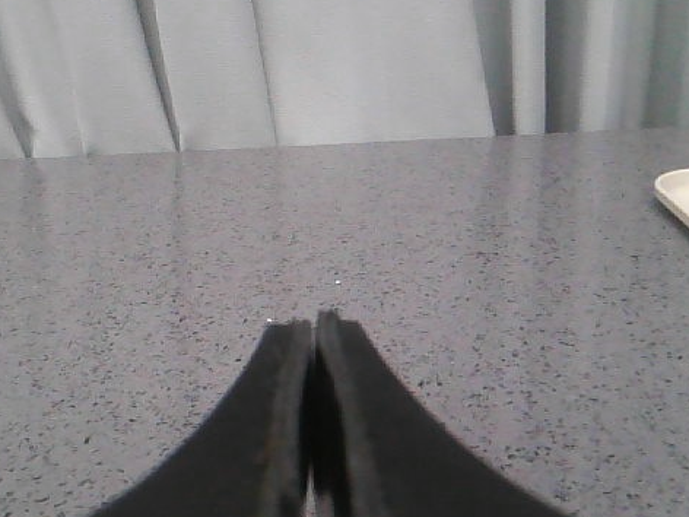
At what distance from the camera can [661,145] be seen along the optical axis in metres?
0.561

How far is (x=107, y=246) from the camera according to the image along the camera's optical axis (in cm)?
43.4

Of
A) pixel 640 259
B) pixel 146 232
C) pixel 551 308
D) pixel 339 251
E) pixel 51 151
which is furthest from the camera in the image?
pixel 51 151

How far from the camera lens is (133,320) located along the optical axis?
1.131ft

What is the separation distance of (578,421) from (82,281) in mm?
263

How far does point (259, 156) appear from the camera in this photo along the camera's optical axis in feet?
1.957

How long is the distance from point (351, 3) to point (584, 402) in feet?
1.343

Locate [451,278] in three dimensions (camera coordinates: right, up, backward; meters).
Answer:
(0.054, -0.010, -0.369)

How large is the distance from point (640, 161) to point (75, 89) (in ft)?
1.499

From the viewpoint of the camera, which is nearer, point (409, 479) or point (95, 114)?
point (409, 479)

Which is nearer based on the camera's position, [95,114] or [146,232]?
[146,232]

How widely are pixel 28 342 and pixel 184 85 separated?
324 mm

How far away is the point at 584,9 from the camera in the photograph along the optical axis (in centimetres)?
59.3

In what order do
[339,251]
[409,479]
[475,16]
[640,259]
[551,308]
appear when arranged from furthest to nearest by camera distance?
[475,16] → [339,251] → [640,259] → [551,308] → [409,479]

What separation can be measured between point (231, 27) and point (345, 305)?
0.327 metres

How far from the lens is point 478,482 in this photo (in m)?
0.073

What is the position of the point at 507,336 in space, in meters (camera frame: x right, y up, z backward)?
(0.070, -0.033, -0.315)

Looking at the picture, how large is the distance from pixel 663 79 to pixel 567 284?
363 millimetres

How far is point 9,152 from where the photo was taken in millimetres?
633

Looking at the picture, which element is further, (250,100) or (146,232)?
(250,100)

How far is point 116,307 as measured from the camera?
0.359m

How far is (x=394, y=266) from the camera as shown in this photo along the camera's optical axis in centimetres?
38.5

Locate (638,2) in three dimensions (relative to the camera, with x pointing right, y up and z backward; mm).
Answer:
(245, 214, -599)
